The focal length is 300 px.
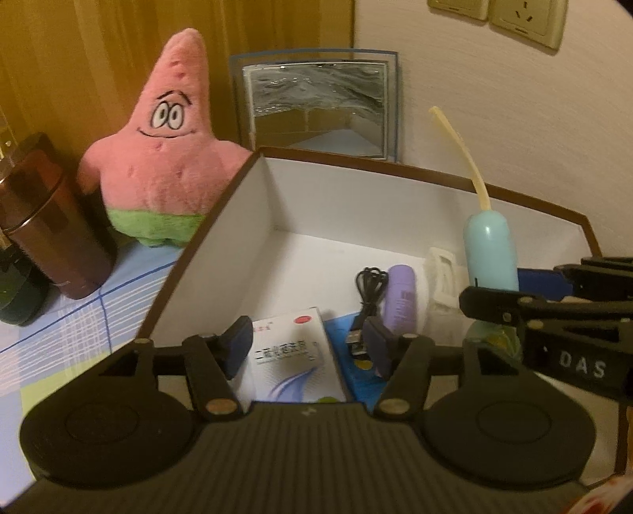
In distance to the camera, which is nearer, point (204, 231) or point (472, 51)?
point (204, 231)

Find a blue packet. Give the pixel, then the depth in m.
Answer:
(358, 379), 0.228 m

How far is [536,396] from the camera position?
1.94 inches

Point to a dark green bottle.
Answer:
(16, 293)

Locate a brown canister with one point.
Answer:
[52,233]

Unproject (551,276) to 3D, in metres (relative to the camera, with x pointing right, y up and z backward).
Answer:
(0.144, -0.015, -0.130)

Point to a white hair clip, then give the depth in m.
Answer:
[443, 273], 0.271 m

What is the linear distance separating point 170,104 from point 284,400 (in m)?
0.30

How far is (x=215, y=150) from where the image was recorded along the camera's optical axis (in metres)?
0.29

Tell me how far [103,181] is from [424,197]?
1.085 feet

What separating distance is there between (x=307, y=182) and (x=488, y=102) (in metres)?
0.23

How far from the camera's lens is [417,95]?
1.130ft

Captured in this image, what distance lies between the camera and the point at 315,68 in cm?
32.3

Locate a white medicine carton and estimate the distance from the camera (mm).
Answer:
[289,348], 219 mm

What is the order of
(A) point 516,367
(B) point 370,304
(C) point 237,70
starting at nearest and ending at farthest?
(A) point 516,367 → (B) point 370,304 → (C) point 237,70

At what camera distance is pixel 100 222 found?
30.7 cm

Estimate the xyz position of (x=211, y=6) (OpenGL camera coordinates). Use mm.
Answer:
(-115, 292, -247)

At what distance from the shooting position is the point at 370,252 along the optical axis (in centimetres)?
32.5

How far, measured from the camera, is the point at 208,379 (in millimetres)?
74

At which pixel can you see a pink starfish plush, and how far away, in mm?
(162, 158), 248 mm

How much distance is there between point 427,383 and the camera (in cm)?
6.7

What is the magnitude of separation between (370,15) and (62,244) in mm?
505

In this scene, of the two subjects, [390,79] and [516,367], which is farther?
[390,79]
